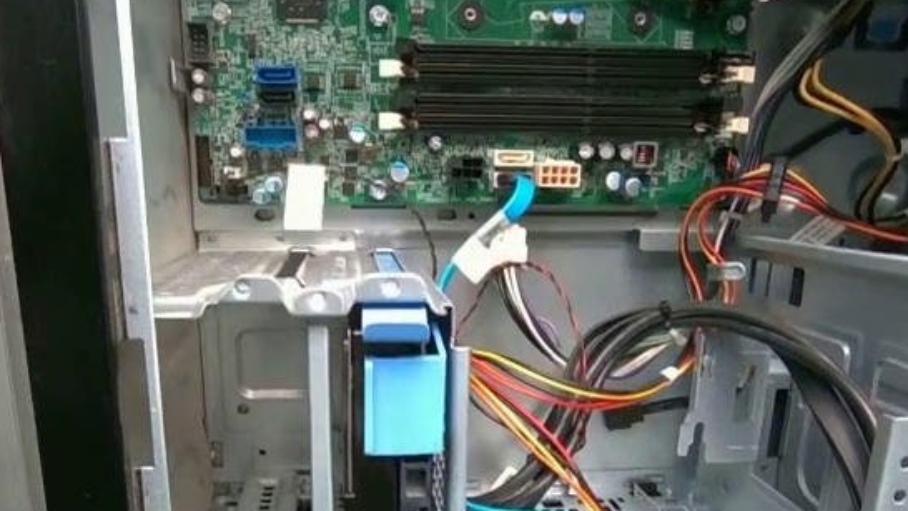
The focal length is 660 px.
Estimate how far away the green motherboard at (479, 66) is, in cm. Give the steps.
True span ≈ 22.6 cm
Edge pixels: (190, 66), (720, 66)
Span in pixels = 720 − 190 = 530 px
Distance = focal length × true span ÷ span in pixels = 660 × 22.6 ÷ 530 = 28.1 cm
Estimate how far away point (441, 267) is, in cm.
31.5
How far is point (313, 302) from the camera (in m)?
0.161
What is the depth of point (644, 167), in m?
0.297
